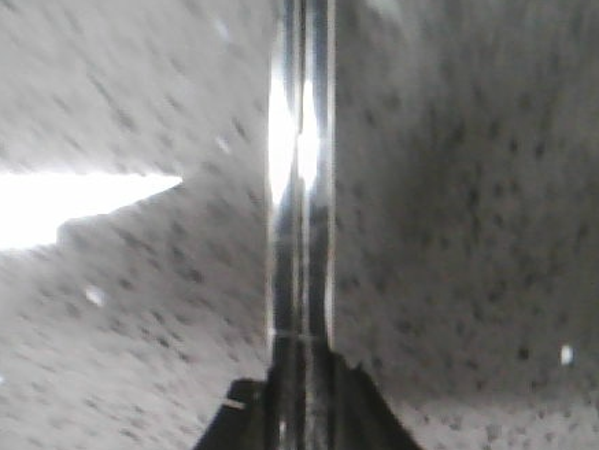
depth to pixel x=87, y=55	12.1 cm
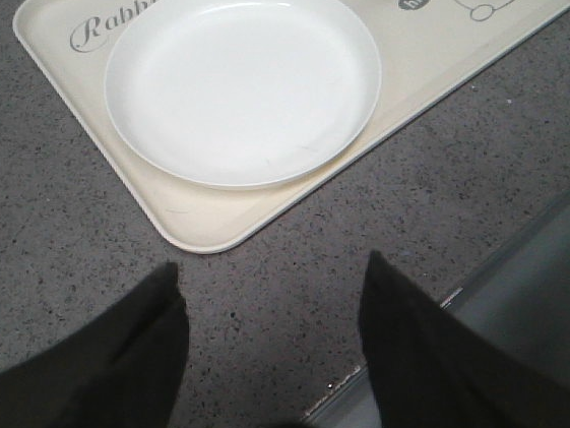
depth to pixel x=328, y=247	29.1 cm
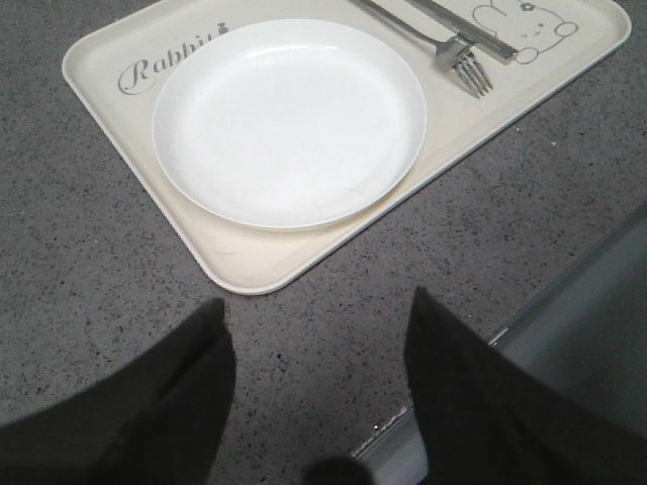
depth to pixel x=487, y=130	34.4 cm
